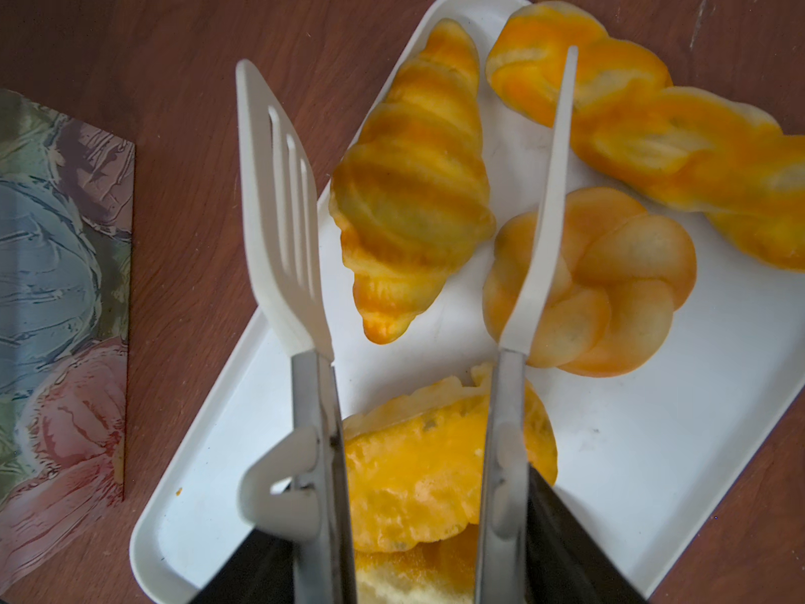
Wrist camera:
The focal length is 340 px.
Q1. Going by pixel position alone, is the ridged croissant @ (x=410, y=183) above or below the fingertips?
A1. above

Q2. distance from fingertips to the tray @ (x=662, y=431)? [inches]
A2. 6.9

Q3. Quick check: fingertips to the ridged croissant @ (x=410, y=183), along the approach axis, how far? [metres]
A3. 0.086

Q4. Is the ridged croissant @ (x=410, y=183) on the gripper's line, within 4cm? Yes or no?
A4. no

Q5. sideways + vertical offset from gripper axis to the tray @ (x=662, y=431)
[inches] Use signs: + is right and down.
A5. 5.5, 2.6

